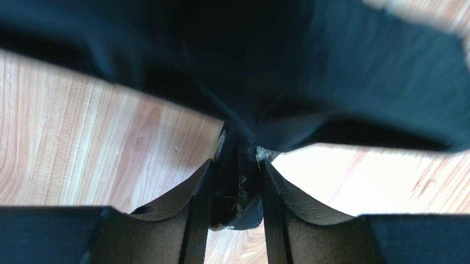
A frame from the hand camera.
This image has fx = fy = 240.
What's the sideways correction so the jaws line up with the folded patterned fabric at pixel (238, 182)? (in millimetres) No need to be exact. right 1 mm
